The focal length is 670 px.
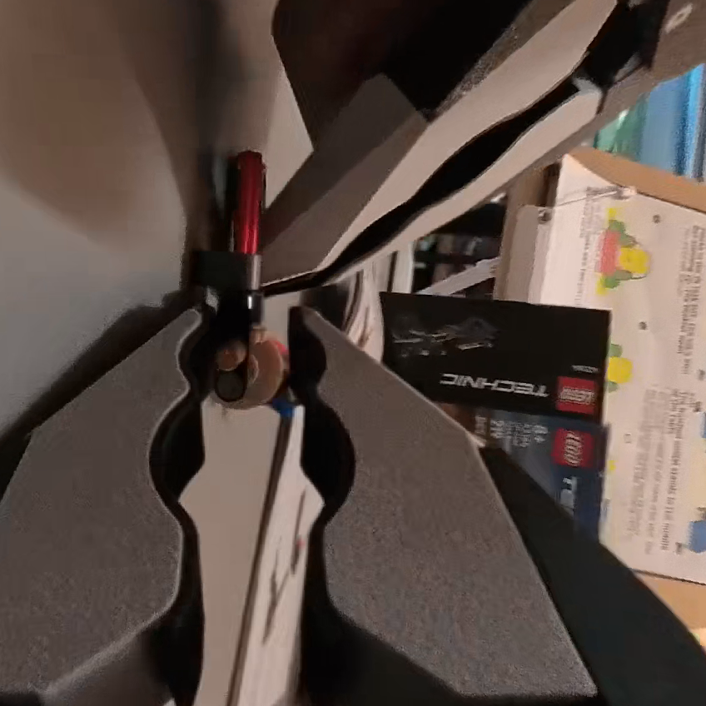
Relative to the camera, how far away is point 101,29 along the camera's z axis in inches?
4.14

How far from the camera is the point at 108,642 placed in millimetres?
63

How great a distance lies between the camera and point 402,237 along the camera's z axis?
0.598ft

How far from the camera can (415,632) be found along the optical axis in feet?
0.23

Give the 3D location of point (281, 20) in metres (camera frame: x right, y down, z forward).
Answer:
(-0.019, -0.079, 0.160)

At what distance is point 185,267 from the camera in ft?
0.49

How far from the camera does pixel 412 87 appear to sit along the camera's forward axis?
0.14m

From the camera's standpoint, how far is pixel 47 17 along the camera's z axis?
0.09m

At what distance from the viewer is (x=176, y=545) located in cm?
7.5

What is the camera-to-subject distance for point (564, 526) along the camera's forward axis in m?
0.09

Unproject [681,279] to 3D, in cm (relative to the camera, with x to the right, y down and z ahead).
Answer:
(24.6, -5.7, 56.8)
